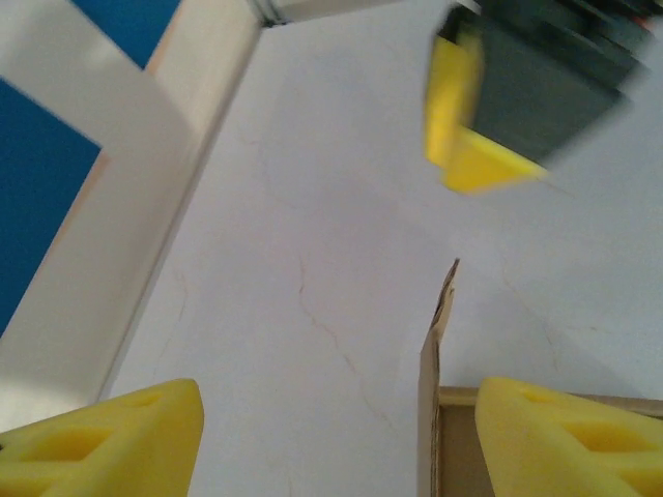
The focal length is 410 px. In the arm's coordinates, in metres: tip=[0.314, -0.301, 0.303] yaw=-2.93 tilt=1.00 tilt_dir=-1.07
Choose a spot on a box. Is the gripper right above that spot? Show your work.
Box: at (452, 470)
Where the gripper would land: (489, 444)
Gap right in the image ≈ -0.032 m
Gap up in the image ≈ -0.019 m
Image right, in the arm's axes = (cos(yaw), sin(yaw)) = (cos(-2.93), sin(-2.93)) = (-0.978, -0.210)
Image up, in the arm's axes = (-sin(yaw), cos(yaw)) = (0.210, -0.978)
Move = gap right × image right + gap up × image up = -0.032 × (-0.978, -0.210) + (-0.019) × (0.210, -0.978) = (0.027, 0.025) m
Goal = tip + move = (0.314, -0.301) + (0.027, 0.025) = (0.341, -0.276) m
Distance to move = √(0.027² + 0.025²) = 0.037 m
Lined up (within 0.02 m)? 0.037 ≥ 0.02, so no
